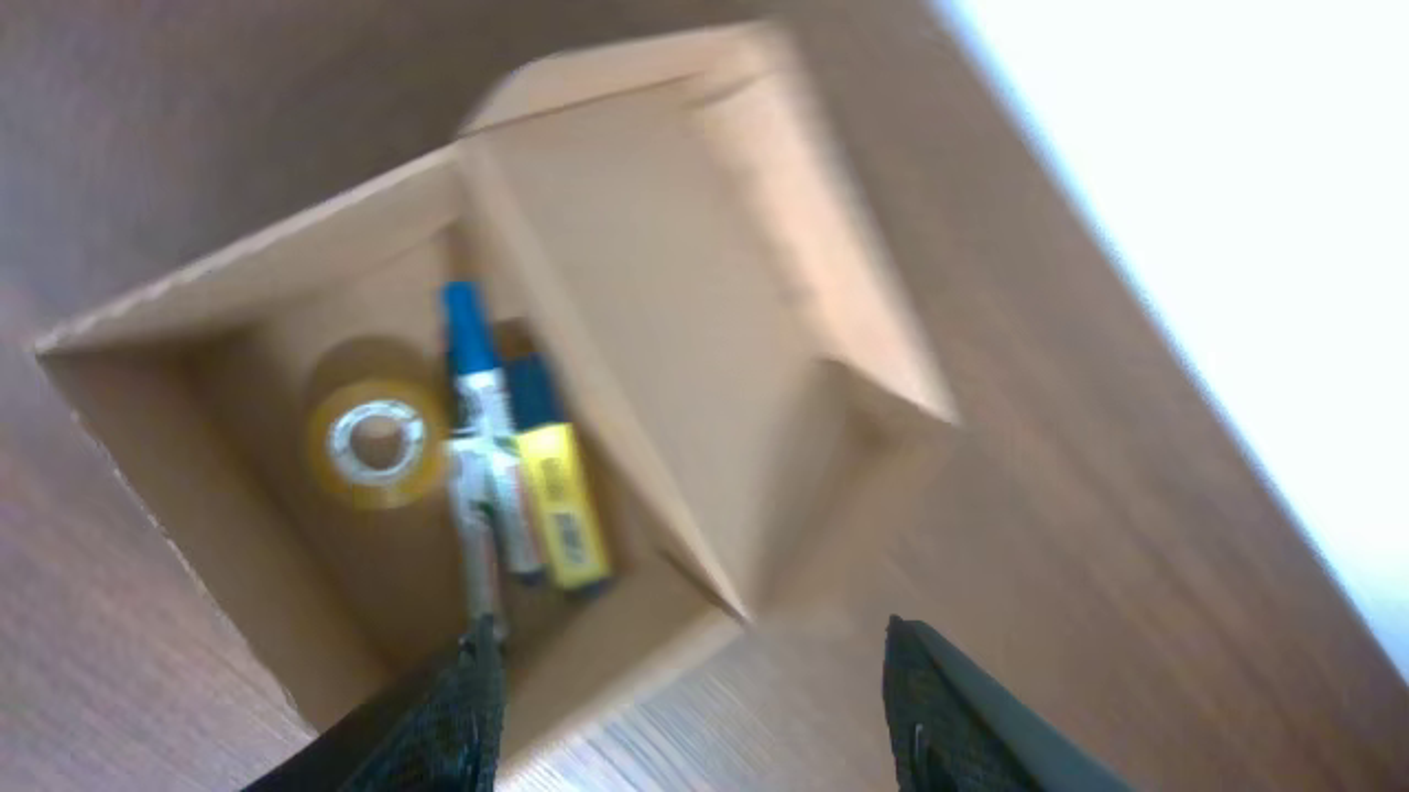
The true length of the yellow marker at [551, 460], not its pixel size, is one hundred fifteen millimetres.
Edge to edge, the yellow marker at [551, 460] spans twenty-five millimetres.
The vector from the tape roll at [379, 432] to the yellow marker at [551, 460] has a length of seventy-five millimetres.
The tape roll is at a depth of three hundred twelve millimetres.
